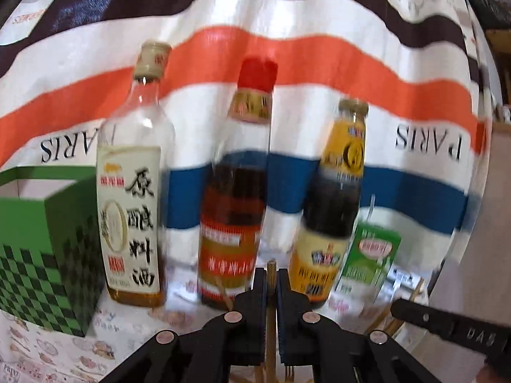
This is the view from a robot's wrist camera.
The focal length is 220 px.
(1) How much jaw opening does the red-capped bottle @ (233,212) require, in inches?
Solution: About 2.1in.
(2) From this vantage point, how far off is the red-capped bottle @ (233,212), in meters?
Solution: About 0.191m.
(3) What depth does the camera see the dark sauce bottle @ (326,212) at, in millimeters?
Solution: About 214mm.
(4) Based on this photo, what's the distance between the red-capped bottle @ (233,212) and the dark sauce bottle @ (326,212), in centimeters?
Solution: About 9.1cm.
